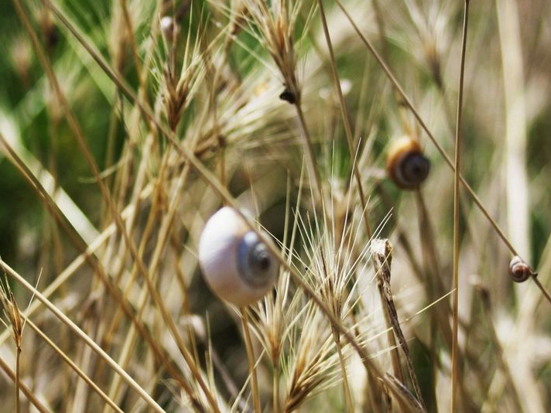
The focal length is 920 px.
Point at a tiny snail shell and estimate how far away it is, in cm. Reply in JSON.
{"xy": [235, 259], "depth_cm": 13.6}
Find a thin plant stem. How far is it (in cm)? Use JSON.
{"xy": [456, 243], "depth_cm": 15.4}
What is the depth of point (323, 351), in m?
0.146
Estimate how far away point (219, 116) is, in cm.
17.9
